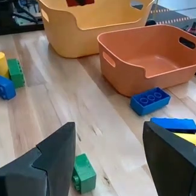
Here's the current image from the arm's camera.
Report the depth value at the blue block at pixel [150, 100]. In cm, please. ~33.7 cm
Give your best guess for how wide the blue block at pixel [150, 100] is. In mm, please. ~39 mm
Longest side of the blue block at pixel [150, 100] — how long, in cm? ~7.0 cm
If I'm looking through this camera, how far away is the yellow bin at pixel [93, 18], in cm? ~60.6 cm
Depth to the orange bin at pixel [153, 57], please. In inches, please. ~19.2 in
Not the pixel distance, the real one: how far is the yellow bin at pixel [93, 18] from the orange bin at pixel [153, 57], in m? ~0.240 m
